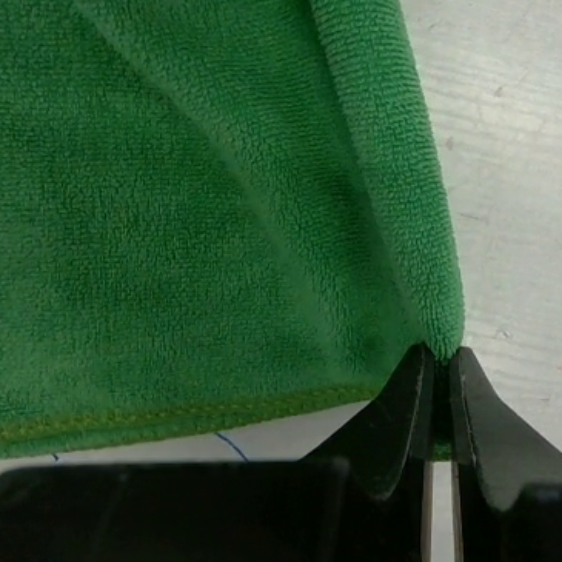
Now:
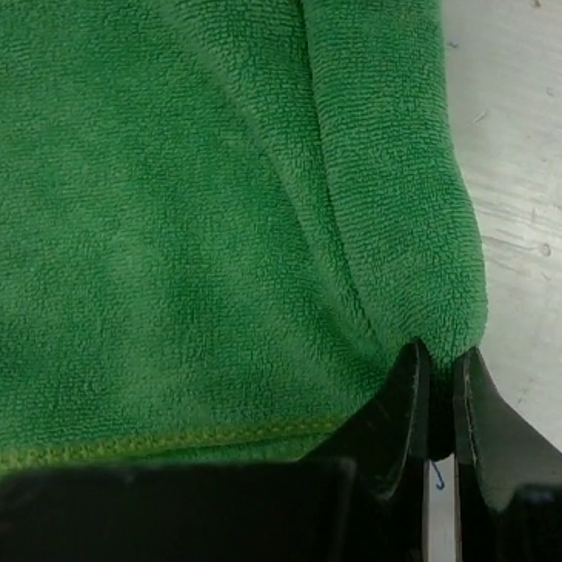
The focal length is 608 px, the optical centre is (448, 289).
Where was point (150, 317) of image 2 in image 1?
out of view
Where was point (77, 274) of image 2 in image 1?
out of view
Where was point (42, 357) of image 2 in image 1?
out of view
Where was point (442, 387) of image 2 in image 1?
on the gripper
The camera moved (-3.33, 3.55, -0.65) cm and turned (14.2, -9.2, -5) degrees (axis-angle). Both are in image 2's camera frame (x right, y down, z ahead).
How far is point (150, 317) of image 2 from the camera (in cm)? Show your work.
Same point in image 1: out of view, so can't triangulate
Estimated depth ≈ 16.3 cm
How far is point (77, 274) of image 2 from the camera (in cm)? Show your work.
Same point in image 1: out of view, so can't triangulate
Estimated depth ≈ 16.4 cm
